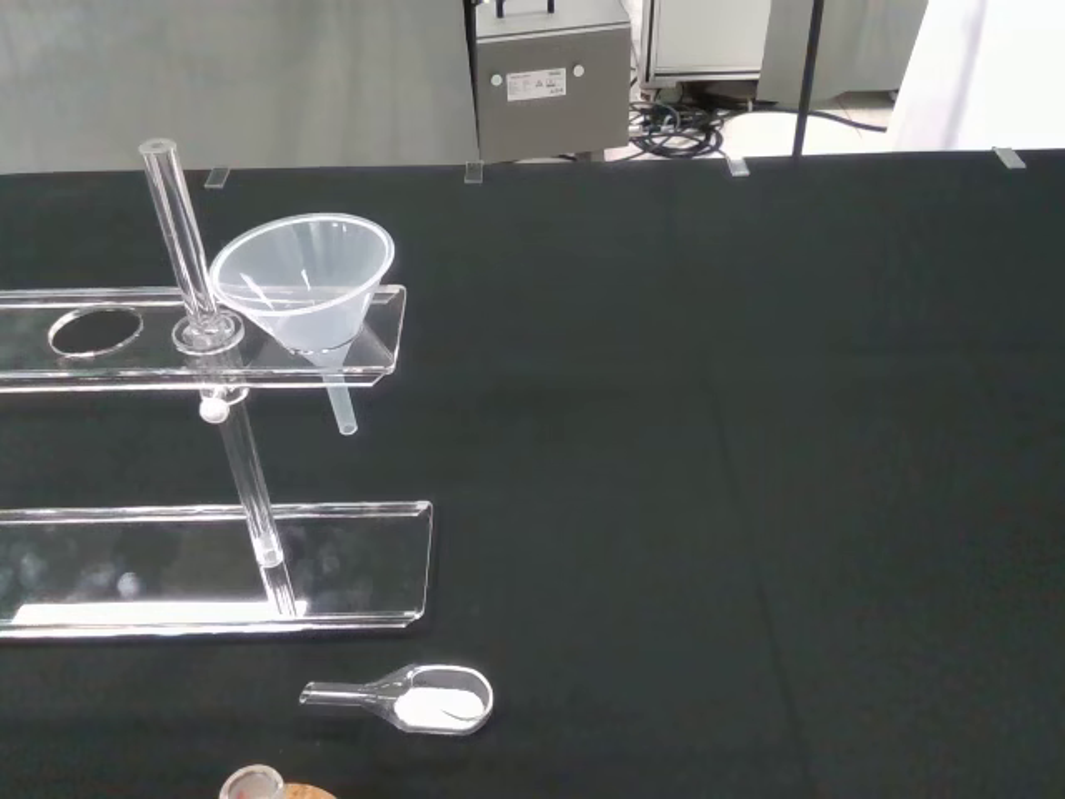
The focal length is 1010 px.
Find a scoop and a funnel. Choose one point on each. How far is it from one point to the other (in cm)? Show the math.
Scoop: pixel (435, 699), depth ≈ 56.0 cm
Funnel: pixel (302, 275), depth ≈ 52.9 cm
Gap in the image plane ≈ 23.9 cm
Depth gap = 56.0 - 52.9 = 3.1 cm
Total distance = √(gap in the image plane² + depth gap²) = √(23.9² + 3.1²) = 24.1 cm
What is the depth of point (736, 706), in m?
0.567
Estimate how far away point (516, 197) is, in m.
1.003
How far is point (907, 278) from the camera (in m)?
0.894
